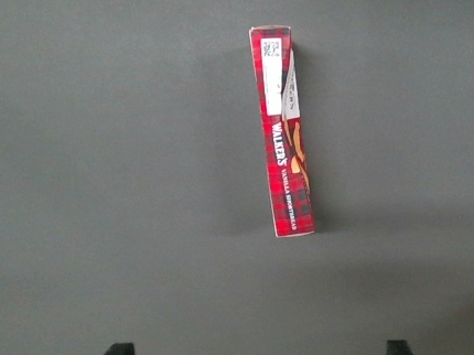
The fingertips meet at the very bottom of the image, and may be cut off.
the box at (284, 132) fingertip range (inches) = 11.4
